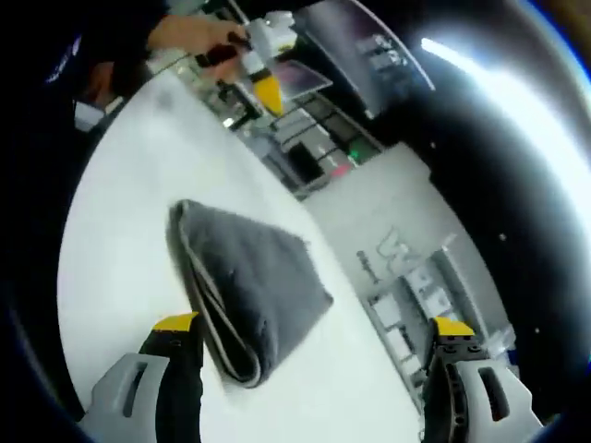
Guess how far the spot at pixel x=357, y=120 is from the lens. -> about 367.5 cm
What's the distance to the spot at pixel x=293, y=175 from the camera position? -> about 264.4 cm
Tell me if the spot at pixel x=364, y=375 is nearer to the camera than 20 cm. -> no
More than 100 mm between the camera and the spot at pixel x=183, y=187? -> yes
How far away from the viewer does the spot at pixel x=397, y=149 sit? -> about 277.1 cm
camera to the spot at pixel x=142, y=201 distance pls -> about 12.4 cm
